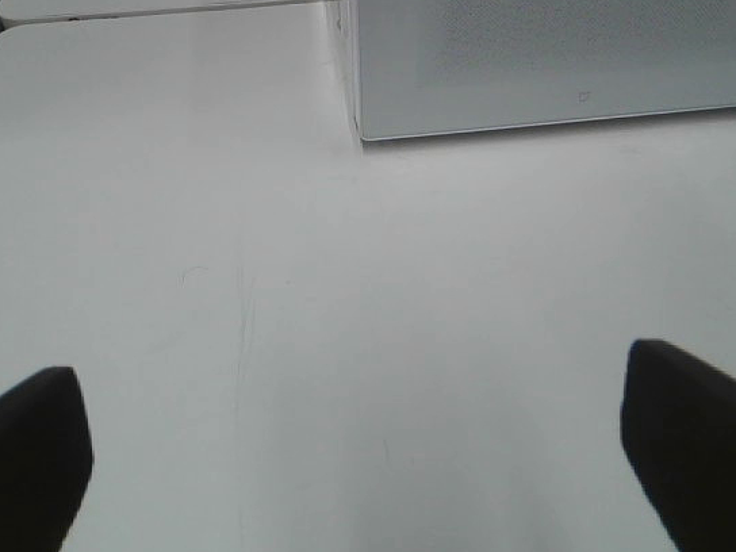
Guess how far pixel 332,351 is from the lens.
Answer:
41.8 centimetres
I want to know how far pixel 200,447 is from the camera.
Answer:
38.2 centimetres
From the camera's point of view, is pixel 257,199 or pixel 536,311 farther away?
Answer:
pixel 257,199
How far are pixel 613,372 and pixel 332,351 from each other?
Answer:
16.9 centimetres
What's the spatial distance between pixel 536,311 and pixel 108,391?
Answer:
26.8 centimetres
Could you estimate how far pixel 613,372 is from the camera?
Answer:
40.5 centimetres
